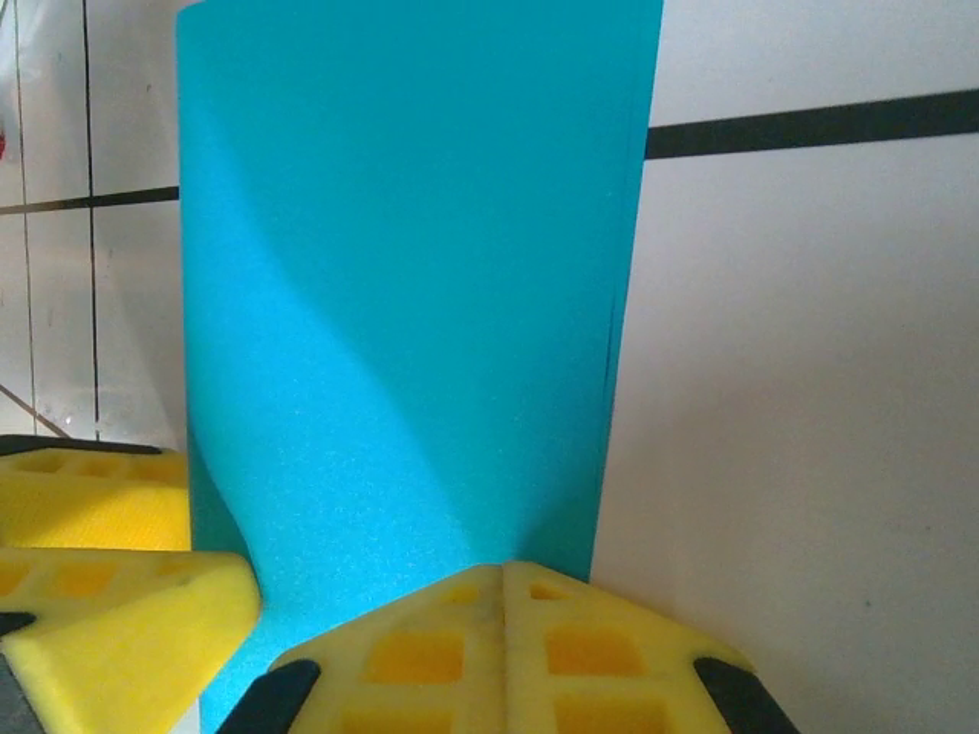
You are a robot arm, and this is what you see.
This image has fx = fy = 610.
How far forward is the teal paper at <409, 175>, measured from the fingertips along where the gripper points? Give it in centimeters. 3.2 cm.
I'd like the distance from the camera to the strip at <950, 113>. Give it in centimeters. I'd say 5.6 cm.
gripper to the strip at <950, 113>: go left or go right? That's right.
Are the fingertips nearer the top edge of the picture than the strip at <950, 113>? No.
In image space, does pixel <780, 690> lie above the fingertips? No.
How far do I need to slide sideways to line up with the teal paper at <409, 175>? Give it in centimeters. 1.5 cm left.
